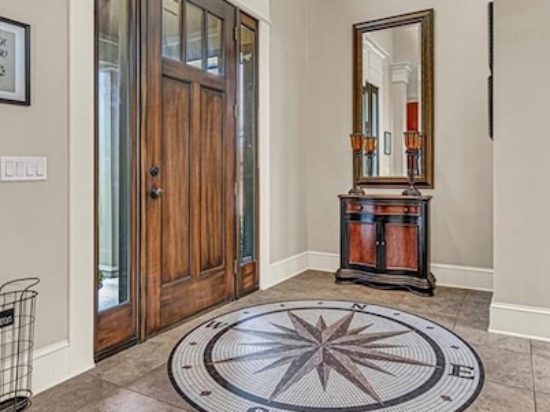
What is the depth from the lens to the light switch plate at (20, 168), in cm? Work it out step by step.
Edges: (0, 168), (47, 168)
Actual size across the view ~ 23.1 cm
Size in pixels = 47 - 0 = 47 px
Focal length ~ 430 px
Depth = focal length * actual size / size in pixels = 430 * 23.1 / 47 = 211.3 cm
